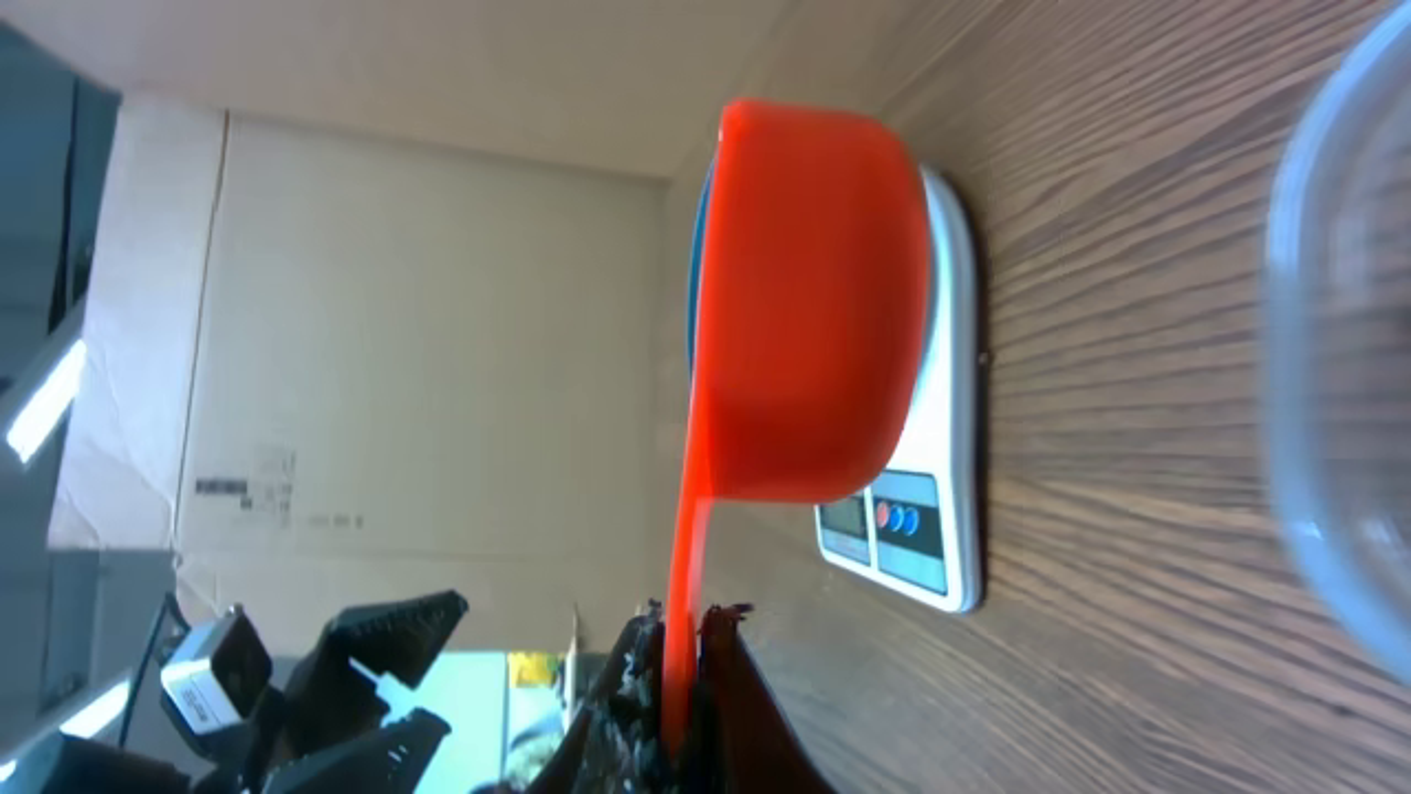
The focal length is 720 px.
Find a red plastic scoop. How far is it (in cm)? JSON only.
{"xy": [816, 243], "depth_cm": 9.3}
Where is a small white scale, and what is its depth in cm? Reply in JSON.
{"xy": [898, 532], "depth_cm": 35.8}
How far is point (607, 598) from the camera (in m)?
1.164
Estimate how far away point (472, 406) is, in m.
1.116
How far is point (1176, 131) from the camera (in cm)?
23.3
